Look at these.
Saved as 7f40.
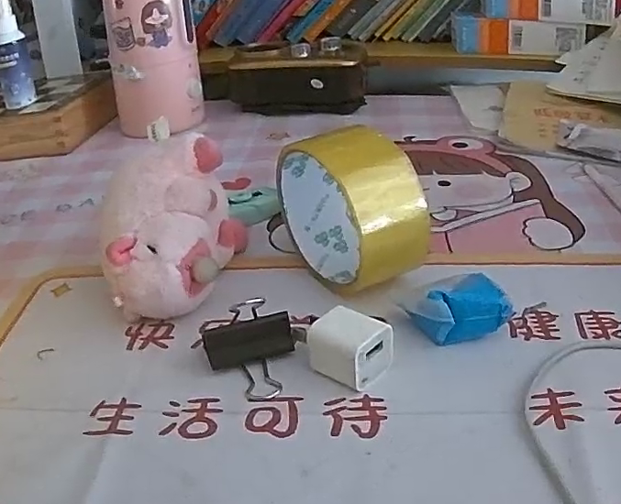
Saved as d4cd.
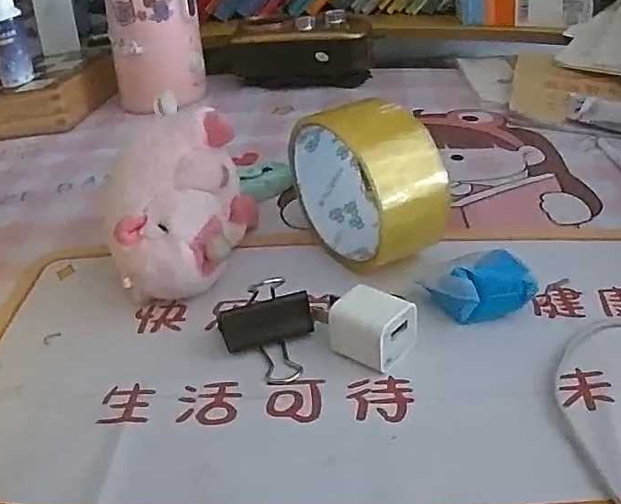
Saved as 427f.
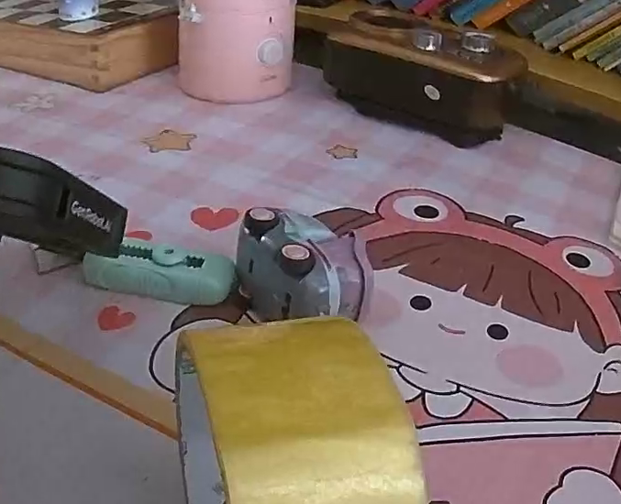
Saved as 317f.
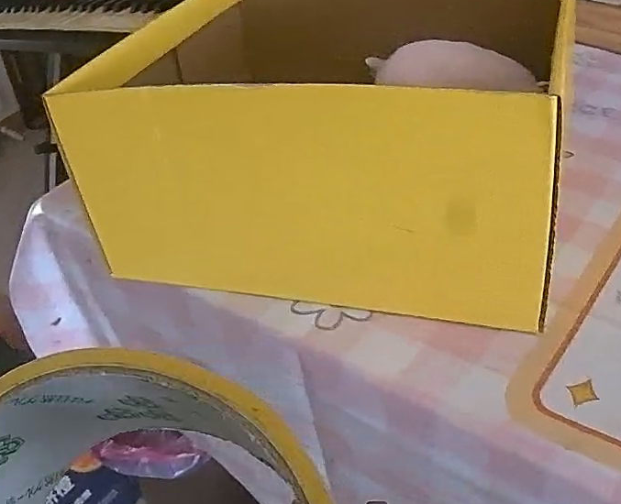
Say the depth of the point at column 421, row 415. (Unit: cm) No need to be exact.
28 cm
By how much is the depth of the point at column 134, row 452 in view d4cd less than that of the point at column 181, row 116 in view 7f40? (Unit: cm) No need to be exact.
38 cm
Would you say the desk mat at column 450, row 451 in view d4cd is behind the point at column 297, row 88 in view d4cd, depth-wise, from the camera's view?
no
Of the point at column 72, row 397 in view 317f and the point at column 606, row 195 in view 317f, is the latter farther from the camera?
yes
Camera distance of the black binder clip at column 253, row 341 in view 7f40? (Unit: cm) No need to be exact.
32 cm
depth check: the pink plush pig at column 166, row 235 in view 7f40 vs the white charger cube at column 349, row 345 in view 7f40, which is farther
the pink plush pig
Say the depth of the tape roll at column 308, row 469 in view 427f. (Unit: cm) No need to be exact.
12 cm
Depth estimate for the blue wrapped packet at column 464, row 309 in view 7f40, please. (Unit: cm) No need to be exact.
32 cm
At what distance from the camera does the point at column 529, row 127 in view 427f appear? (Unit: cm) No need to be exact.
49 cm
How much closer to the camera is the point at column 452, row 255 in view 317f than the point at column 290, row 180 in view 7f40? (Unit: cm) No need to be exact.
10 cm
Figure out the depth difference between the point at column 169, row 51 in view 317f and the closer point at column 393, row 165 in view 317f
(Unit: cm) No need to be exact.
13 cm
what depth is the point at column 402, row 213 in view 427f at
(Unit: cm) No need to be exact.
37 cm
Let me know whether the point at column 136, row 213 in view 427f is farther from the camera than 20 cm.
yes
